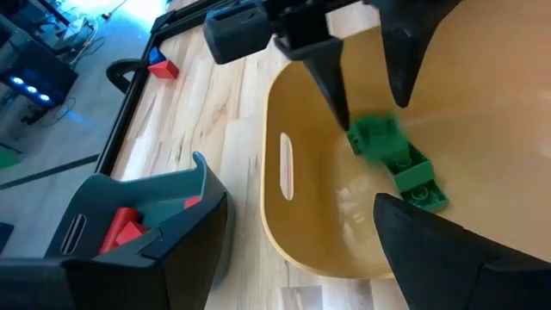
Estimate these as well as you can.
Which half of the picture (right or left) would you mask so that the green block @ (x=410, y=167) disappears? right
If this photo were flipped vertically, would the green block @ (x=410, y=167) appear on the left or right side of the gripper? right
